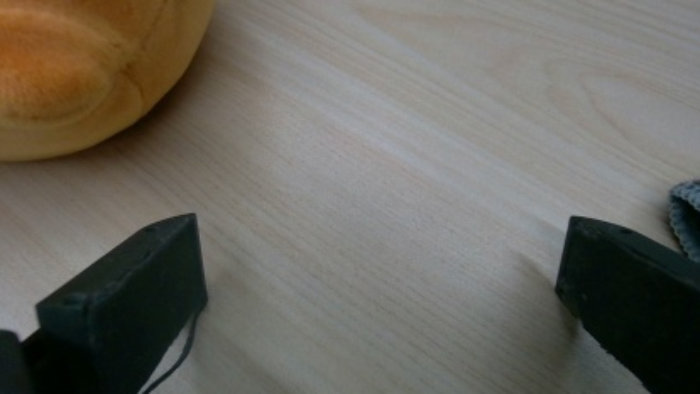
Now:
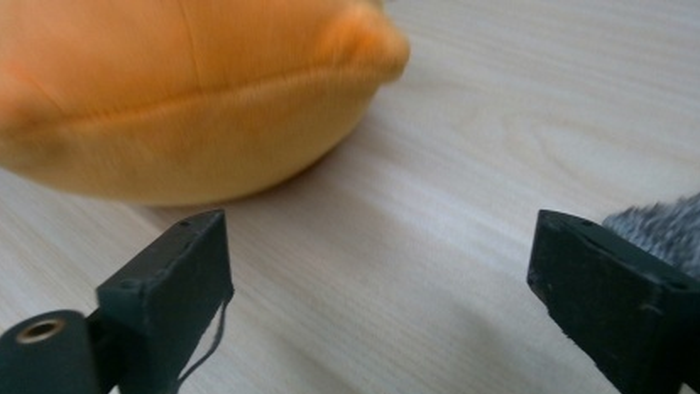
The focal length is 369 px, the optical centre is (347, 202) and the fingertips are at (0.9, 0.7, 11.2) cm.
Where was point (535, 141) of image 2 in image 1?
[582, 93]
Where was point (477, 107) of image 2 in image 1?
[515, 49]
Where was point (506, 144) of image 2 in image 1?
[549, 94]
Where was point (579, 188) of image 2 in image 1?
[634, 151]
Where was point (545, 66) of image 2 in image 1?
[594, 9]
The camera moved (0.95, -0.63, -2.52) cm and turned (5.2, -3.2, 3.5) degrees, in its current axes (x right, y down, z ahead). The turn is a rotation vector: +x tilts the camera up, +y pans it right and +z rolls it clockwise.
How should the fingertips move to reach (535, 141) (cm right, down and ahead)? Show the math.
Match in image 1: (582, 93)
Lens distortion: small
With the camera's turn undone = (582, 93) rotated by (-5.2, 3.2, -3.5) degrees = (599, 110)
Disparity in x = 599 - 535 = 64 px
Pixels from centre = 599 - 347 = 252 px
Depth = (focal length × move right - pixels from centre × move ahead) / disparity = (369 × 0.95 - 252 × (-2.52)) / 64 = (350.55 - (-635.04)) / 64 = 985.59 / 64 = 15.4 cm
Right of the camera = (x - centre x) × depth / focal length = (535 - 347) × 15.4 / 369 = 7.8 cm
Down from the camera = (y - centre y) × depth / focal length = (141 - 202) × 15.4 / 369 = -2.5 cm
Offset = (right, down, depth) - fingertips = (7.8, -2.5, 15.4) - (0.9, 0.7, 11.2) = (6.9, -3.2, 4.2) cm
Would the fingertips close on that exact spot? no
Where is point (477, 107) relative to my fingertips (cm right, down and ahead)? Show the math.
Match in image 1: (515, 49)
Lens distortion: small
With the camera's turn undone = (515, 49) rotated by (-5.2, 3.2, -3.5) degrees = (526, 73)
Disparity in x = 526 - 477 = 49 px
Pixels from centre = 526 - 347 = 179 px
Depth = (focal length × move right - pixels from centre × move ahead) / disparity = (369 × 0.95 - 179 × (-2.52)) / 49 = (350.55 - (-451.08)) / 49 = 801.63 / 49 = 16.4 cm
Right of the camera = (x - centre x) × depth / focal length = (477 - 347) × 16.4 / 369 = 5.8 cm
Down from the camera = (y - centre y) × depth / focal length = (107 - 202) × 16.4 / 369 = -4.2 cm
Offset = (right, down, depth) - fingertips = (5.8, -4.2, 16.4) - (0.9, 0.7, 11.2) = (4.9, -4.9, 5.2) cm
Would the fingertips close on that exact spot? no
